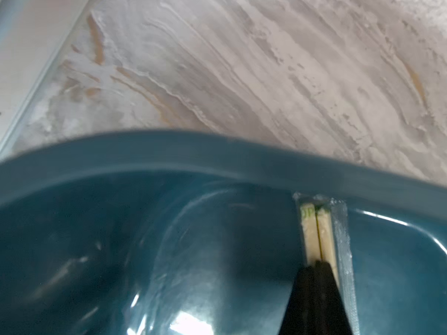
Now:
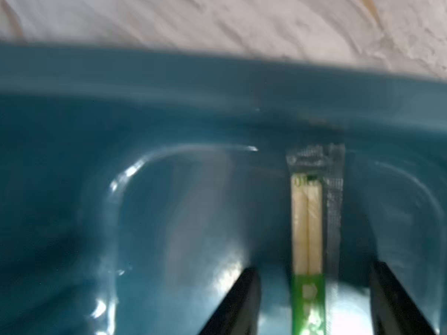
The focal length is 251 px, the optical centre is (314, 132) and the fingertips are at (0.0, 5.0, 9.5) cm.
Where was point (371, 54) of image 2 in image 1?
[415, 126]
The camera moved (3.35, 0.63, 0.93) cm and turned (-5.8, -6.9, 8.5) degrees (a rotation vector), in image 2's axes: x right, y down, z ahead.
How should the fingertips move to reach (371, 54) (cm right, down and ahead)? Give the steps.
In image 1: (415, 126)
Lens distortion: small
Without the rotation = (415, 126) rotated by (5.8, 6.9, -8.5) degrees = (449, 81)
Parallax in x = 449 - 371 = 78 px
Pixels from centre = 449 - 314 = 135 px
Depth = (focal length · move right - pixels from centre · move ahead) / parallax = (251 · 3.35 - 135 · 0.93) / 78 = (840.85 - 125.55) / 78 = 715.3 / 78 = 9.2 cm
Right of the camera ≈ 2.1 cm
Down from the camera ≈ -2.7 cm
Offset = (right, down, depth) - fingertips = (2.1, -2.7, 9.2) - (0.0, 5.0, 9.5) = (2.1, -7.7, -0.3) cm
Between the fingers? no
